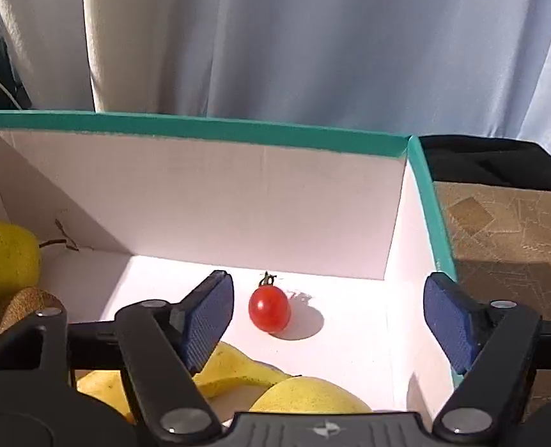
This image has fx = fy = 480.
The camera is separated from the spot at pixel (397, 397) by 23.7 cm.
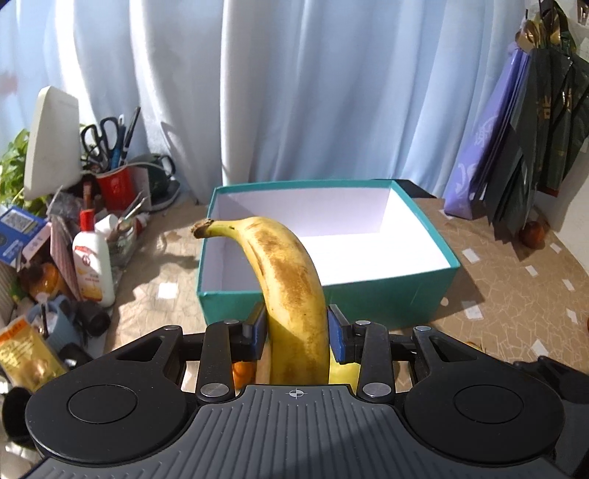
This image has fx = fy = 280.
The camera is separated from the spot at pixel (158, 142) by 57.5 cm.
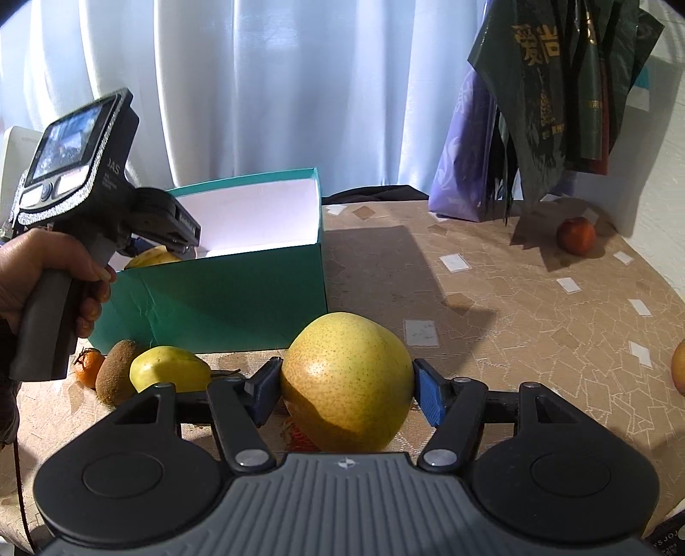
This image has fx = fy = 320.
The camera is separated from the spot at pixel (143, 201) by 19.0 cm.
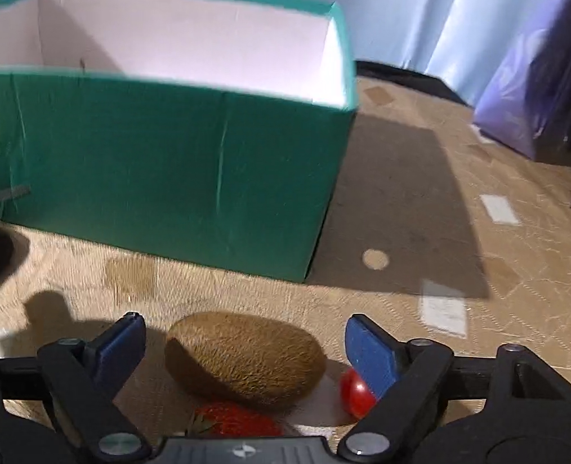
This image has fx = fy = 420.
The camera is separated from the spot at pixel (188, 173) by 19.0 cm.
